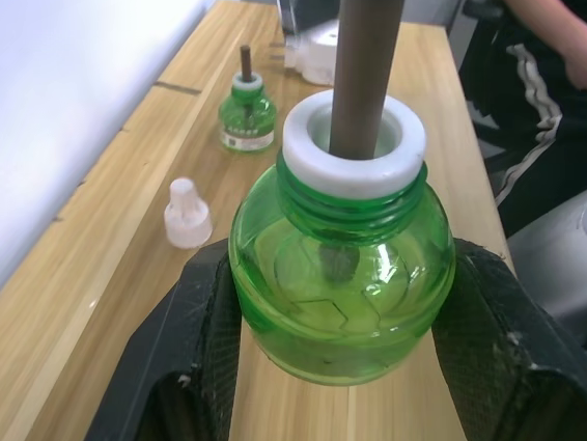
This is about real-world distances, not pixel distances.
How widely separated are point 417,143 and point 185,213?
0.599ft

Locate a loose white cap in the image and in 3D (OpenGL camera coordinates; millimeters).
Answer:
(187, 215), at (-59, 3, -230)

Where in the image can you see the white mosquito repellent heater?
(312,57)

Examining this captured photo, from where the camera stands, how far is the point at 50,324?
0.22 m

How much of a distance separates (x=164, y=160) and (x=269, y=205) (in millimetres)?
246

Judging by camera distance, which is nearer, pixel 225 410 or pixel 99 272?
pixel 225 410

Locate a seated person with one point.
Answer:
(558, 47)

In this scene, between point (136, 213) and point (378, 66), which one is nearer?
point (378, 66)

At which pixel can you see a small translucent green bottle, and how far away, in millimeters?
(342, 275), 69 millimeters

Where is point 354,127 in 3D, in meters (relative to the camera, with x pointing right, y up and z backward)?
(0.009, 0.014, -0.063)

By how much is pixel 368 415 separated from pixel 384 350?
0.448ft

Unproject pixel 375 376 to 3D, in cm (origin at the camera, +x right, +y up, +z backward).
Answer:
(1.7, -3.3, -8.6)

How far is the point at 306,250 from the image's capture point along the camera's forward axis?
7.0 centimetres

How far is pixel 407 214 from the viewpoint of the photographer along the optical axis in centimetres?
6.7

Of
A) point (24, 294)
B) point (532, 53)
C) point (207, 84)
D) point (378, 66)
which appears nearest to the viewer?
point (378, 66)

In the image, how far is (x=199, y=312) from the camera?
6.6cm

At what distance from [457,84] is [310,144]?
386 mm

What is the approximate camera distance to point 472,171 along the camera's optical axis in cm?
30.6

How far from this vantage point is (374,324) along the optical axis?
0.07 metres

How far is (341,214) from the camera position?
0.208 ft

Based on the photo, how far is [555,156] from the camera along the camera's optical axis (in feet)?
2.71
